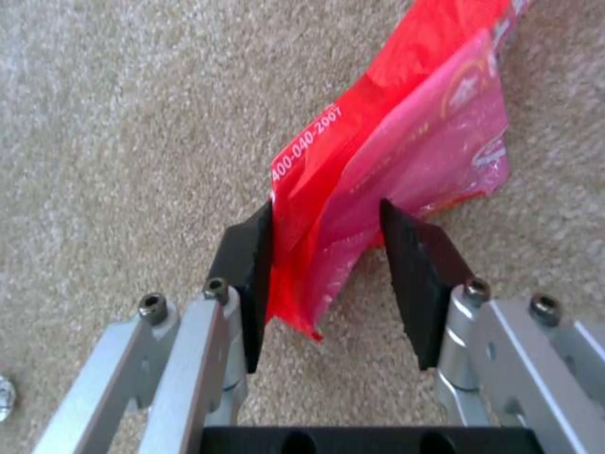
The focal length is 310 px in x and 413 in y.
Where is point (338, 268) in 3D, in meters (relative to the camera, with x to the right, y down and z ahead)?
(0.016, 0.013, 0.134)

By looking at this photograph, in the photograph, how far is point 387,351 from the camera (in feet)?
0.479

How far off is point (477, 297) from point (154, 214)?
183 millimetres

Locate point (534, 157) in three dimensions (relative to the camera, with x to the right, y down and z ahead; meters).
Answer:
(0.100, -0.024, 0.132)

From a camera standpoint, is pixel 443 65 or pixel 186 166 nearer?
pixel 443 65

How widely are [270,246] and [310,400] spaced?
0.071m

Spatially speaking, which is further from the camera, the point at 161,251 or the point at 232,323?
the point at 161,251

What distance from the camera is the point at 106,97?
21.7 cm

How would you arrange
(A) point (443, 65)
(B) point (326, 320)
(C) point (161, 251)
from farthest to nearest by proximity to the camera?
(C) point (161, 251), (B) point (326, 320), (A) point (443, 65)

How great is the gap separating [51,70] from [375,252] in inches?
10.41

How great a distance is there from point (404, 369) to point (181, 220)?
0.460ft

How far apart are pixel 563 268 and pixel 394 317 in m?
0.070

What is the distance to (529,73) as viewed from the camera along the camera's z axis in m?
0.135

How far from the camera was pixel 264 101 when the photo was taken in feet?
0.578

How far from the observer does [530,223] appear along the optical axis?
131 mm

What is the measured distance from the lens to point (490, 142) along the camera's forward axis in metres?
0.122

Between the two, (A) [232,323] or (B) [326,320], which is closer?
(A) [232,323]

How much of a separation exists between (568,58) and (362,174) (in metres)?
0.100

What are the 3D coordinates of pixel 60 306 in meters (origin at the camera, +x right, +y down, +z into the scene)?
(-0.170, 0.040, 0.217)

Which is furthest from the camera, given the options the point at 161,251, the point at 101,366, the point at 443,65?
the point at 161,251

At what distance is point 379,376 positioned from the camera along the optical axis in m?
0.146

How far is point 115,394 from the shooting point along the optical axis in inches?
2.50

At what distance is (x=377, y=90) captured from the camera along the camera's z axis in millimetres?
115
